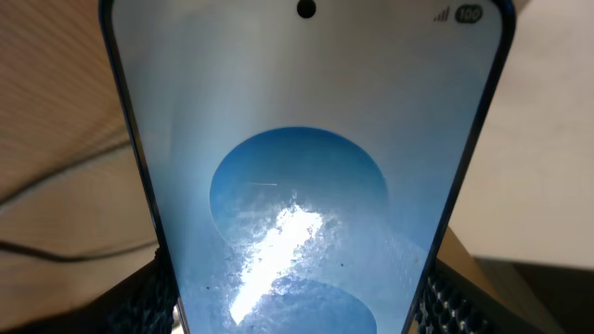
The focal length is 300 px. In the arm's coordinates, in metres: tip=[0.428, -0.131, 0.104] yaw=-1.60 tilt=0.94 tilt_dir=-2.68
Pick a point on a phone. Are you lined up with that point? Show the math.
Phone: at (306, 102)
Spot straight below the gripper: (296, 274)
Offset right in the image ≈ 0.021 m
Offset up in the image ≈ 0.046 m
Image right, in the arm's axes = (cos(yaw), sin(yaw)) = (cos(-1.60), sin(-1.60)) = (-0.029, -1.000)
Image up, in the arm's axes = (-sin(yaw), cos(yaw)) = (1.000, -0.029)
Move = offset right × image right + offset up × image up = 0.021 × (-0.029, -1.000) + 0.046 × (1.000, -0.029) = (0.045, -0.022) m
New position = tip + move = (0.428, -0.131) + (0.045, -0.022) = (0.473, -0.153) m
Length of the move = √(0.045² + (-0.022)²) = 0.050 m
Lined up (within 0.02 m)? 0.050 ≥ 0.02, so no
